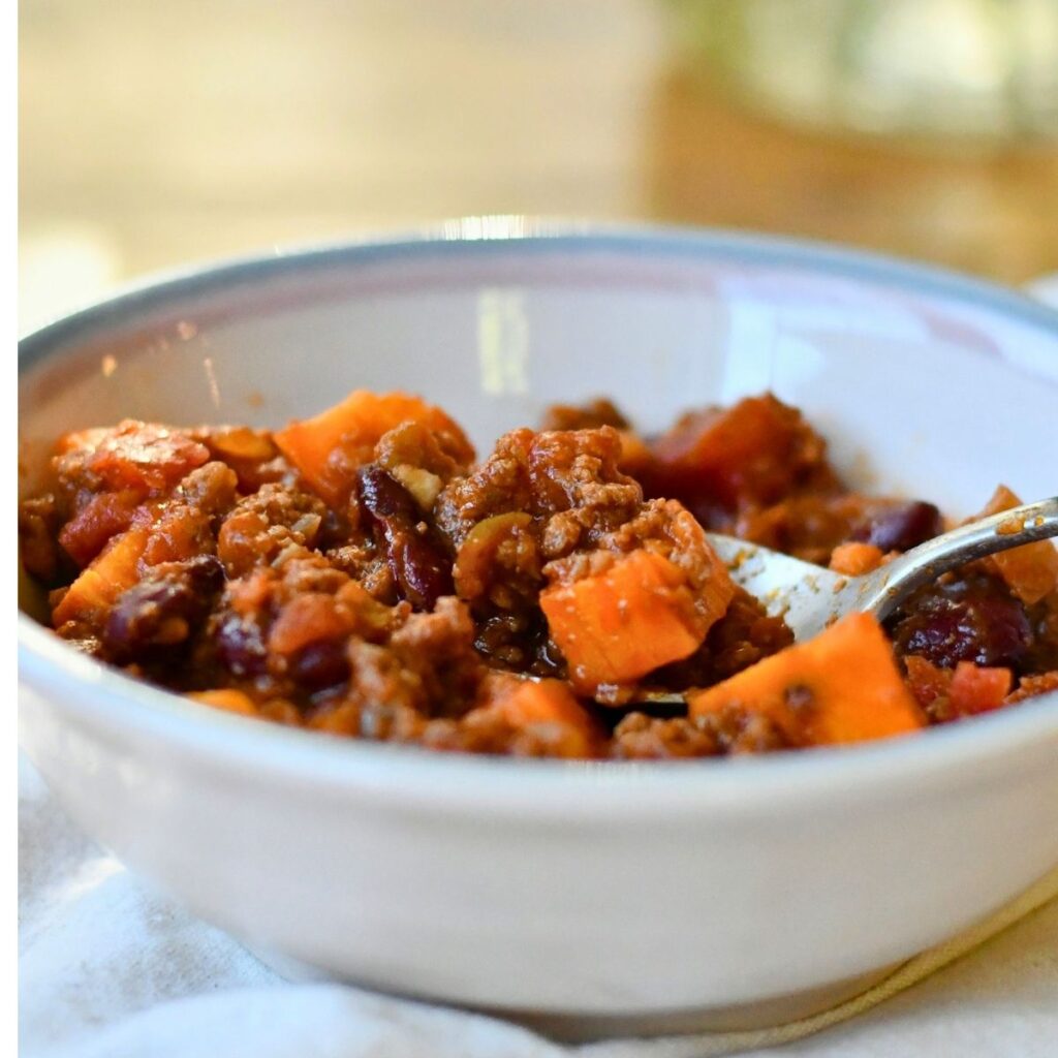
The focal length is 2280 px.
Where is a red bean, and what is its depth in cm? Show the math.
Location: (405, 539)
Edge pixels: (368, 466), (436, 602)
Size in pixels = sqrt((436 - 368)^2 + (602 - 466)^2) = 152 px
True size: about 1.8 cm
Depth = focal length * true size / size in pixels = 2280 * 1.8 / 152 = 27.0 cm
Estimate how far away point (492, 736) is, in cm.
22.7
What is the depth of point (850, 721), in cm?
23.4
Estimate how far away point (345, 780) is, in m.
0.20
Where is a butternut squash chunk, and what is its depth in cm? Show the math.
Location: (825, 688)
Edge pixels: (689, 696), (905, 686)
Size in pixels = sqrt((905 - 689)^2 + (696 - 686)^2) = 216 px
True size: about 2.2 cm
Depth = focal length * true size / size in pixels = 2280 * 2.2 / 216 = 23.2 cm
